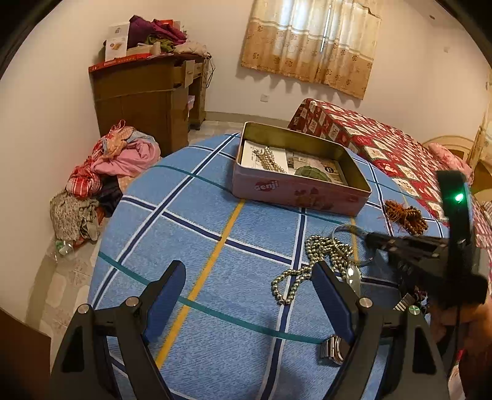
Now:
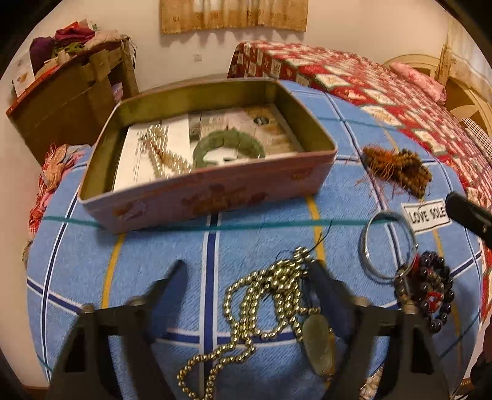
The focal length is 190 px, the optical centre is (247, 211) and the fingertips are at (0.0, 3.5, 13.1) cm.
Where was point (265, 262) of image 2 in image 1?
[328, 236]
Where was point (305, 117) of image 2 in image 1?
[356, 173]
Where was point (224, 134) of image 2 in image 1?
[311, 170]
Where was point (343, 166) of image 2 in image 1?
[371, 208]
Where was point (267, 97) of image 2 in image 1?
[335, 156]
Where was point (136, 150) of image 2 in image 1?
[251, 157]
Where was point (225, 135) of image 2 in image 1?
[312, 170]
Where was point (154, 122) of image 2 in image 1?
[261, 145]
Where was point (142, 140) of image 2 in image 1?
[255, 152]
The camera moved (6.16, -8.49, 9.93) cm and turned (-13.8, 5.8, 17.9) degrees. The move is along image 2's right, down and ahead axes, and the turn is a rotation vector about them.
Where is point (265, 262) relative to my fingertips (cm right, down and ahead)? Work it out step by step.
Same point in image 1: (328, 236)
Lens distortion: small
With the camera's turn undone = (328, 236) rotated by (13.8, -5.8, -17.9) degrees = (304, 168)
Shift in y = 168 - 262 = -94 px
Pixels from centre = 168 - 211 = -43 px
Depth = (focal length × move down - pixels from centre × move ahead) / shift = (190 × (-8.49) - (-43) × 9.93) / (-94) = (-1613.1 - (-426.99)) / (-94) = -1186.11 / (-94) = 12.6 cm
Right of the camera = (x - centre x) × depth / focal length = (265 - 247) × 12.6 / 190 = 1.2 cm
Down from the camera = (y - centre y) × depth / focal length = (262 - 211) × 12.6 / 190 = 3.4 cm
From the fingertips = (right, down, depth) - fingertips = (1.2, 3.4, 12.6) - (0.0, 3.5, 13.1) = (1.2, -0.1, -0.5) cm
Is that point where the fingertips would close? yes
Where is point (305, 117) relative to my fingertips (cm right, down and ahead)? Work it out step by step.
Same point in image 1: (356, 173)
Lens distortion: too large to triangulate
Depth by eye ≈ 15.6 cm
Right of the camera ≈ 5.4 cm
Down from the camera ≈ -8.8 cm
From the fingertips = (right, down, depth) - fingertips = (5.4, -8.8, 15.6) - (0.0, 3.5, 13.1) = (5.4, -12.3, 2.5) cm
Is that point where the fingertips would close? no
